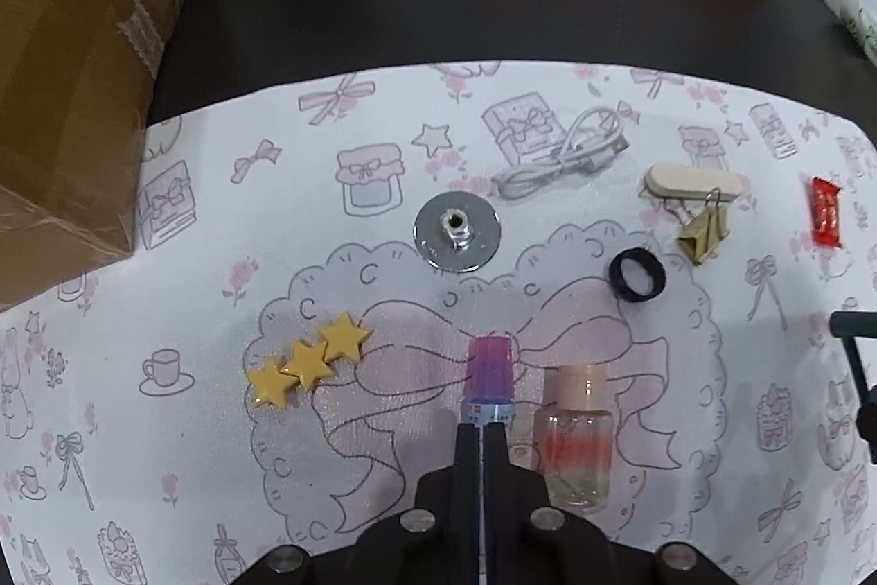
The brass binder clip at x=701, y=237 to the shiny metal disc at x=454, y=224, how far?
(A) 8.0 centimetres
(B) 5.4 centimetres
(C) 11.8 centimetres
C
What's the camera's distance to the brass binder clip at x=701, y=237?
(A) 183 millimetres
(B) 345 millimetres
A
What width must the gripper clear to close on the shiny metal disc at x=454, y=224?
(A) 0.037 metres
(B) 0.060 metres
A
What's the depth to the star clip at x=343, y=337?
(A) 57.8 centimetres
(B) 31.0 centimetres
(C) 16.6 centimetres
C
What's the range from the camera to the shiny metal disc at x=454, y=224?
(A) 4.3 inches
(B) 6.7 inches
B
